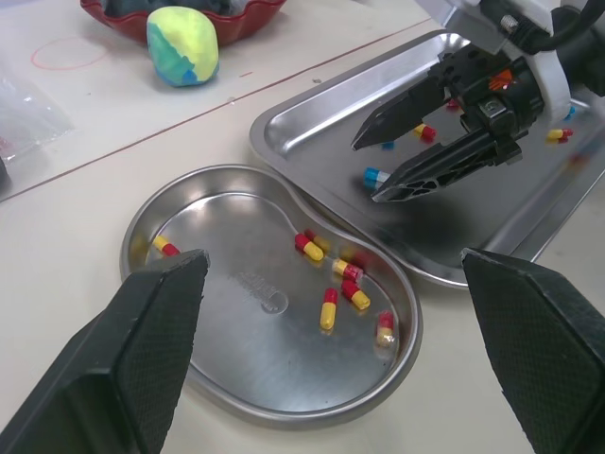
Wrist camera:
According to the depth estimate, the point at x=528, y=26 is 17.1 centimetres from the camera.
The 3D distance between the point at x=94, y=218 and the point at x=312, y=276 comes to 15.2 centimetres.
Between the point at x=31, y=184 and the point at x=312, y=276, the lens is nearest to the point at x=312, y=276.
